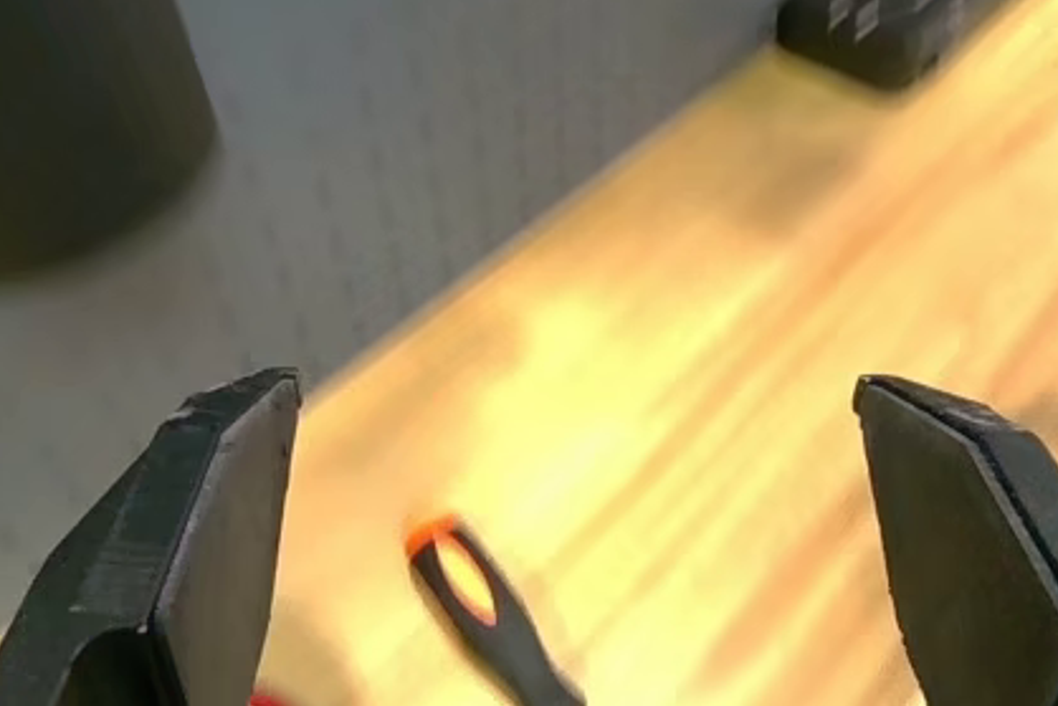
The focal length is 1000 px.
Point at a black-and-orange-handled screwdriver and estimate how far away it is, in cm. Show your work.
Pixel: (454, 568)
Edges: (476, 662), (532, 623)
Apparent size = sqrt((532 - 476)^2 + (662 - 623)^2) = 68 px
Actual size ≈ 2.1 cm
Distance = focal length * actual size / apparent size = 1000 * 2.1 / 68 = 30.9 cm
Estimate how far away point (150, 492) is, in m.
0.09
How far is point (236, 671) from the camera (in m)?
0.10
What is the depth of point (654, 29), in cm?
43.8
